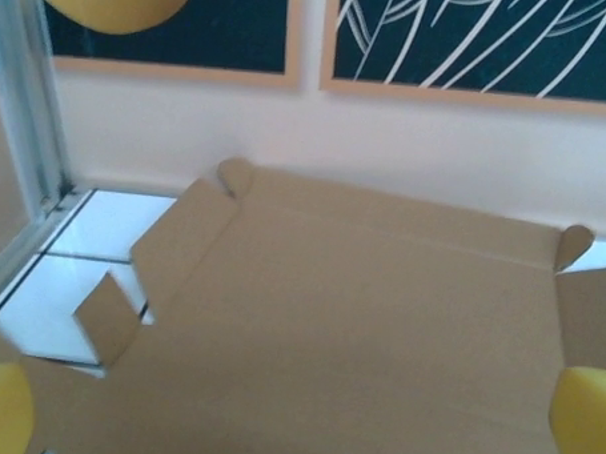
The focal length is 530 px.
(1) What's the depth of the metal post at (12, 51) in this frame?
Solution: approx. 43.6 cm
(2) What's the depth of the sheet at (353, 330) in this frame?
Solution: approx. 36.6 cm
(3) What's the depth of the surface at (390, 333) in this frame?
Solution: approx. 36.6 cm
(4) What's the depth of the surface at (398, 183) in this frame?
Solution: approx. 50.0 cm
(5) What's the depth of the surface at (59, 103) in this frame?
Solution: approx. 49.0 cm
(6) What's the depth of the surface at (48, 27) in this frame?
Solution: approx. 45.1 cm
